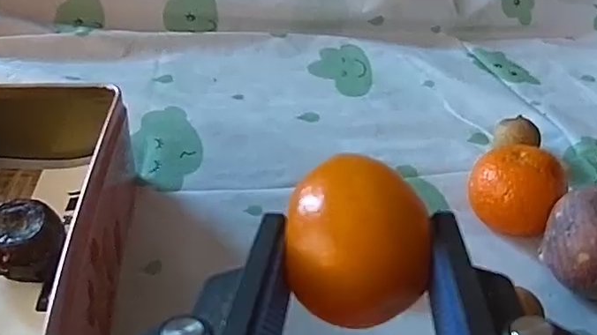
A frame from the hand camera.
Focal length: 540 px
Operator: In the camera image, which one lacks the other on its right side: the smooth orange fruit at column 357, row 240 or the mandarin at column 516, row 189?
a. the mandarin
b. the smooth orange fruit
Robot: a
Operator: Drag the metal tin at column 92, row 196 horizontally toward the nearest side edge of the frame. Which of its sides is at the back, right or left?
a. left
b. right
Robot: b
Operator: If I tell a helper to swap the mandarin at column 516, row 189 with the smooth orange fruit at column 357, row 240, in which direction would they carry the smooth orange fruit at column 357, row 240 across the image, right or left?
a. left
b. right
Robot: b
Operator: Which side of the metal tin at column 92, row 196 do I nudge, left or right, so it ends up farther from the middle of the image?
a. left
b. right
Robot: b
